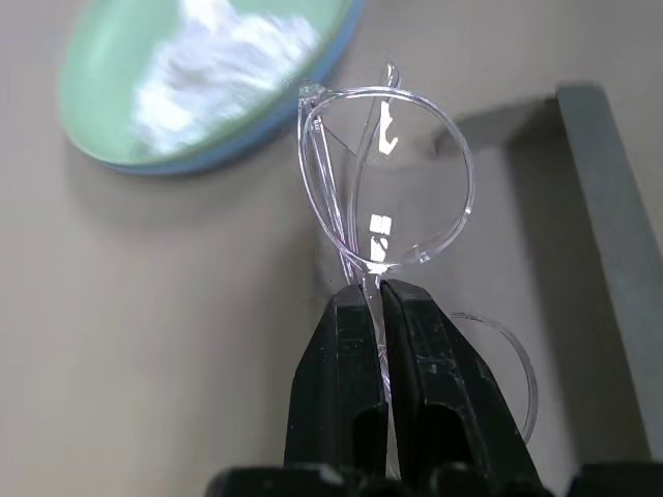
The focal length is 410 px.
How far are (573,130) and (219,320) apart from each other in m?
0.15

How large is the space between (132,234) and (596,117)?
7.94 inches

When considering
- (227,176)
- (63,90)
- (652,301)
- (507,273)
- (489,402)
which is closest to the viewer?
(489,402)

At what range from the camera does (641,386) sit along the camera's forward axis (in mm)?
97

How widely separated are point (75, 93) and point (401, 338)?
0.25 metres

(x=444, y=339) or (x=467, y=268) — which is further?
(x=467, y=268)

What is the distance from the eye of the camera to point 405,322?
0.08 meters

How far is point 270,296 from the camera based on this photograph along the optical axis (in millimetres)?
168

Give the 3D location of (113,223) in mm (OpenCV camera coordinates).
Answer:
(-115, -14, 213)

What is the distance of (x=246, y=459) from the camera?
154 millimetres

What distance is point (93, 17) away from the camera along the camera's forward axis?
0.820ft

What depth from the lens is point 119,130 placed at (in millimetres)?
229

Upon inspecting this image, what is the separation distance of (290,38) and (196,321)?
141 millimetres

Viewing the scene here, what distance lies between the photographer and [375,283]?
122mm

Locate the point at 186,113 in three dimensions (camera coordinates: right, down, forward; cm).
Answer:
(-7.6, -7.2, 21.3)

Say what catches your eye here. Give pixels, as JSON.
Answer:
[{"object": "clear glasses", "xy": [386, 172]}]

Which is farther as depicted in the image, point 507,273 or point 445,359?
point 507,273

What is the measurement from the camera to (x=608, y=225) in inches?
4.26
